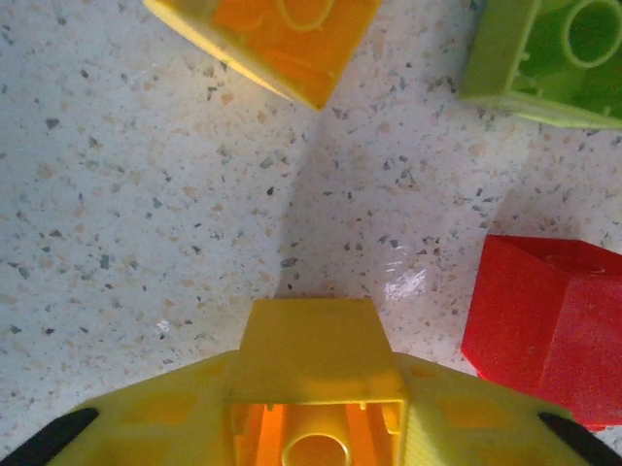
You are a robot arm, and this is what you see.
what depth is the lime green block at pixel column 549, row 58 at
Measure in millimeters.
77 mm

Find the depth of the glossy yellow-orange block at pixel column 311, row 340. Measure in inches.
3.3 in

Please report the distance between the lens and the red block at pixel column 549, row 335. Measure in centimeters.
8.4 cm

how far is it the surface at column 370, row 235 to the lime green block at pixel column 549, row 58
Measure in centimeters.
5.6 cm

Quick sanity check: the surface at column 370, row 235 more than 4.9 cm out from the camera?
yes

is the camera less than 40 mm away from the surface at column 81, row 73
no

